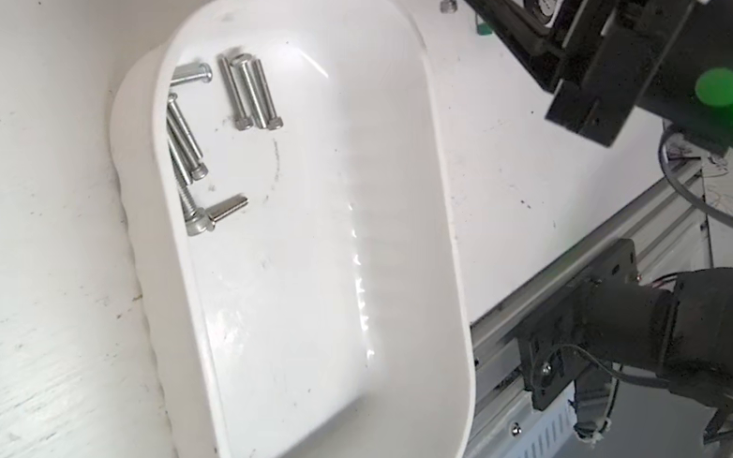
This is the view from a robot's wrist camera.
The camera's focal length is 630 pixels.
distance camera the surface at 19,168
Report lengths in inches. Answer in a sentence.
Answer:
Seen from the camera, the surface at 19,168 lies at a depth of 9.2 in.
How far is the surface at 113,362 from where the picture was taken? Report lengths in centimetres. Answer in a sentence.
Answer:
The surface at 113,362 lies at roughly 26.9 cm from the camera.
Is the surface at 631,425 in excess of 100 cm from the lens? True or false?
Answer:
False.
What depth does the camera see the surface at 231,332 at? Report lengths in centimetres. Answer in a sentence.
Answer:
From the lens, the surface at 231,332 is about 31.1 cm away.
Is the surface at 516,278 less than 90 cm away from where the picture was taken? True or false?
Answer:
True.
